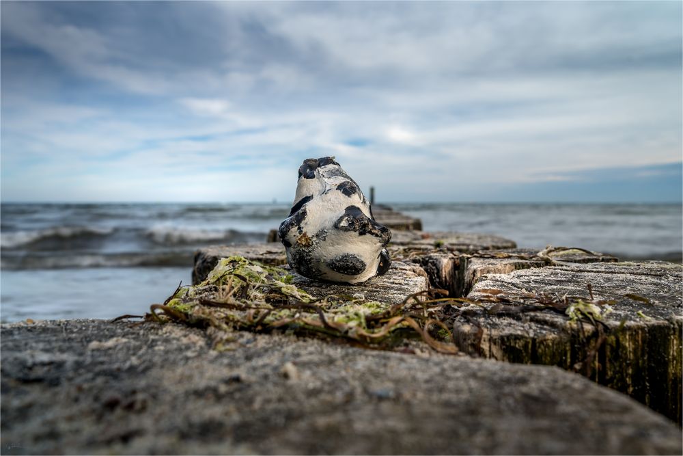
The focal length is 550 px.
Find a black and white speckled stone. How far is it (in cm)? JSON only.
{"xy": [332, 228], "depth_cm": 45.1}
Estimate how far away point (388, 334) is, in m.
0.340
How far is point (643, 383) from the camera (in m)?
0.344
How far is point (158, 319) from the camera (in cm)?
35.5
